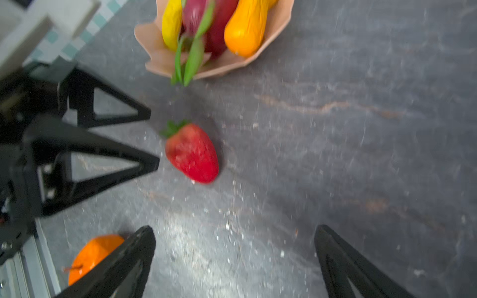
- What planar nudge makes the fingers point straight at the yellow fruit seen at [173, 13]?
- Left: 9.2cm, then up: 13.9cm.
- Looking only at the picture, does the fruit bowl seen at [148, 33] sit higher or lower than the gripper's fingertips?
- Higher.
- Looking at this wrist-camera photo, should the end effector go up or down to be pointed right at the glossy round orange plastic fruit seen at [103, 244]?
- Down.
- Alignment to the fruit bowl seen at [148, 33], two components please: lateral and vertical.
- Left: 13.9cm, then up: 11.3cm.
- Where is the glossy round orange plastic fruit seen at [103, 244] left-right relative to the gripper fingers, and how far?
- Left: 15.1cm.
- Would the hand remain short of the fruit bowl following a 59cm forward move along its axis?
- No.
